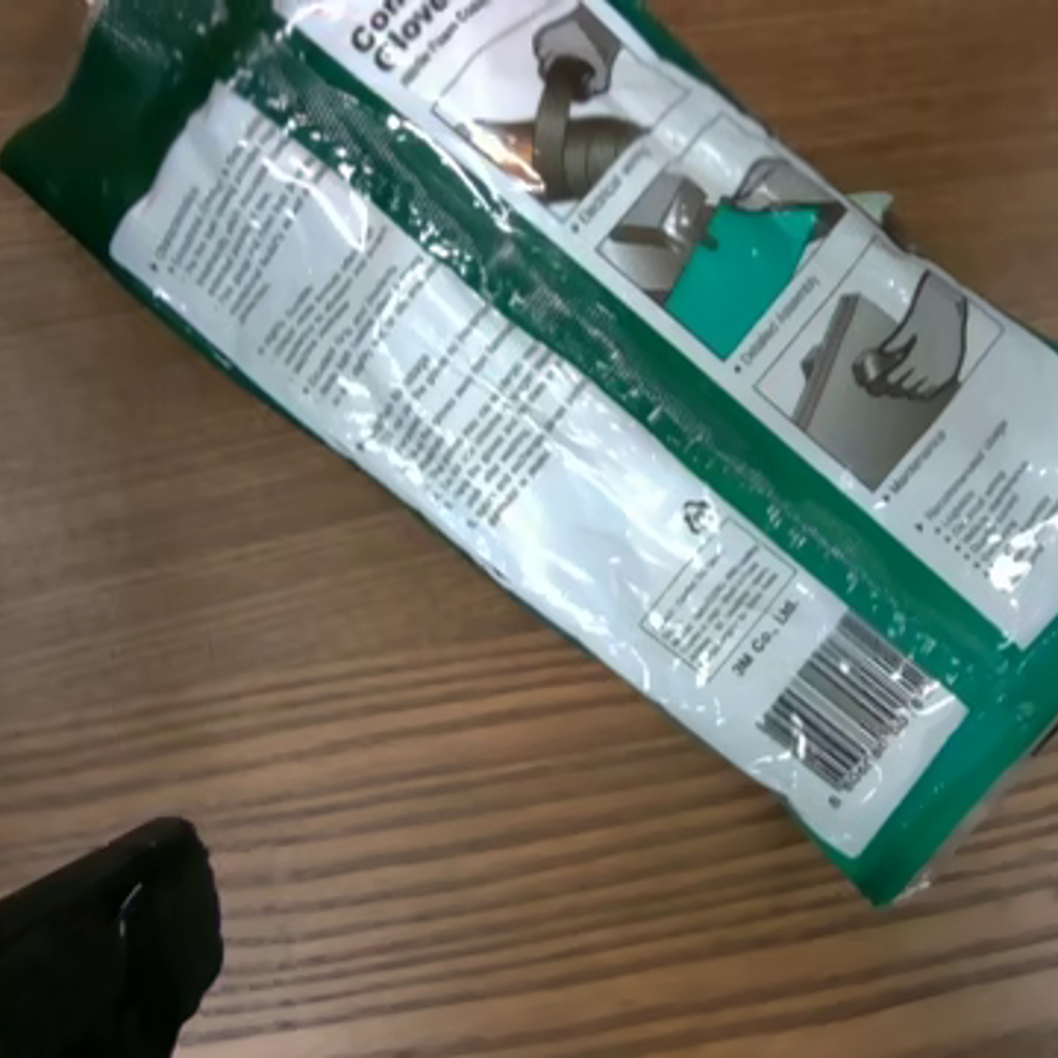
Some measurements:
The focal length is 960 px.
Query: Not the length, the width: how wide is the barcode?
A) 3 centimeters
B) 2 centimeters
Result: A)
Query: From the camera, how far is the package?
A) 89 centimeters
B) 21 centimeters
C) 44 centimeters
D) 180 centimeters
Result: B)
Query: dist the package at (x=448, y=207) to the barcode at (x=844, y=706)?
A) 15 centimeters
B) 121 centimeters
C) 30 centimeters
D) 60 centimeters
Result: A)
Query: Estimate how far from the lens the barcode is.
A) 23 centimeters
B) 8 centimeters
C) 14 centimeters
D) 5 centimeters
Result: A)
